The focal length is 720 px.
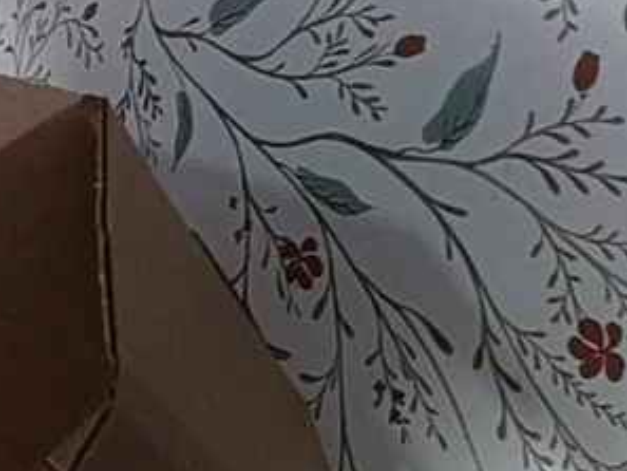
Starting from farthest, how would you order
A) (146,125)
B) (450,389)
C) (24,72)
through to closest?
1. (24,72)
2. (146,125)
3. (450,389)

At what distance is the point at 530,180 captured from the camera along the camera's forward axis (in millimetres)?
158

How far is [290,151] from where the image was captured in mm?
208

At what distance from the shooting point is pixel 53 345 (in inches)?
3.55

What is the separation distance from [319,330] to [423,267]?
0.124ft

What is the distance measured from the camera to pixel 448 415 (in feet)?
0.559

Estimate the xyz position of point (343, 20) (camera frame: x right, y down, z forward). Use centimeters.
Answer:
(0.7, -6.1, 19.8)

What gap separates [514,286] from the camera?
160mm

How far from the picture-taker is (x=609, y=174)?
146mm

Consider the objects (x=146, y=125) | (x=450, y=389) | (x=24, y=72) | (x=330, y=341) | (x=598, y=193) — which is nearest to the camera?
(x=598, y=193)

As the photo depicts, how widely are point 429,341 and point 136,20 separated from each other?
0.567ft

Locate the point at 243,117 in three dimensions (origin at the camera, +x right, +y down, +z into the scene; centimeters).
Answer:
(-2.2, -3.6, 22.2)

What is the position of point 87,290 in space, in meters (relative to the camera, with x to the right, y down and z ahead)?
(-0.029, 0.007, 0.091)

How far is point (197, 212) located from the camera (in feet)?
0.768

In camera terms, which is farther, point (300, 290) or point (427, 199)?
point (300, 290)

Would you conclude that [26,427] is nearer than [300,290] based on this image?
Yes

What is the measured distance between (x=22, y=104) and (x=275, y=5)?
5.02 inches

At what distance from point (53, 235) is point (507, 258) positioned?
10.7cm

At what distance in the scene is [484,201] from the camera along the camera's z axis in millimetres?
166

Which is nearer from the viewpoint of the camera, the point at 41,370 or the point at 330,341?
the point at 41,370

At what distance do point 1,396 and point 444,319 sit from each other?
111 mm

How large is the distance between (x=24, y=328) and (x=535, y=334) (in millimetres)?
111

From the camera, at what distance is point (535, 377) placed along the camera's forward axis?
15.6 cm
